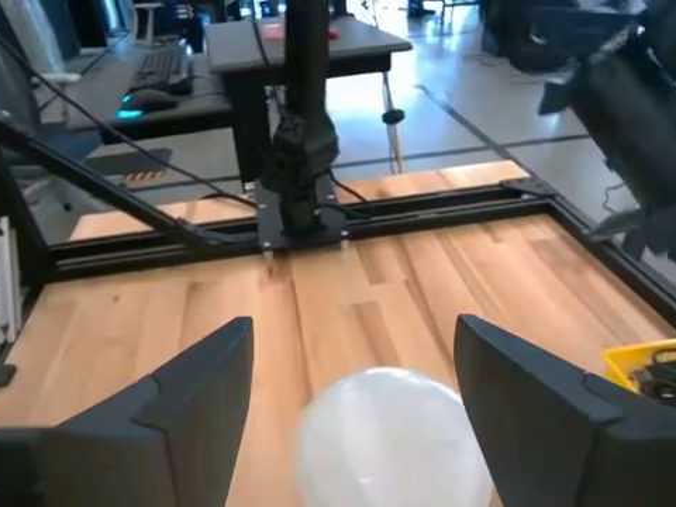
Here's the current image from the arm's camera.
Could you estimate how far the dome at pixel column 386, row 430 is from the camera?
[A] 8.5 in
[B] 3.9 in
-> A
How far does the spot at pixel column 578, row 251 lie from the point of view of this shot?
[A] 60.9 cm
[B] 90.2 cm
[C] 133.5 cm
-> A
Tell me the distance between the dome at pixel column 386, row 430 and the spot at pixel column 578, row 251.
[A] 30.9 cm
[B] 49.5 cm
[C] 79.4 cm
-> B
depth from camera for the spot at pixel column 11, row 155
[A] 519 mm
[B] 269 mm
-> A
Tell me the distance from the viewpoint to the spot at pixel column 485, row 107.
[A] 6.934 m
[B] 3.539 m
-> B
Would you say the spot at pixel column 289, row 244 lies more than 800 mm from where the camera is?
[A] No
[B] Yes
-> A
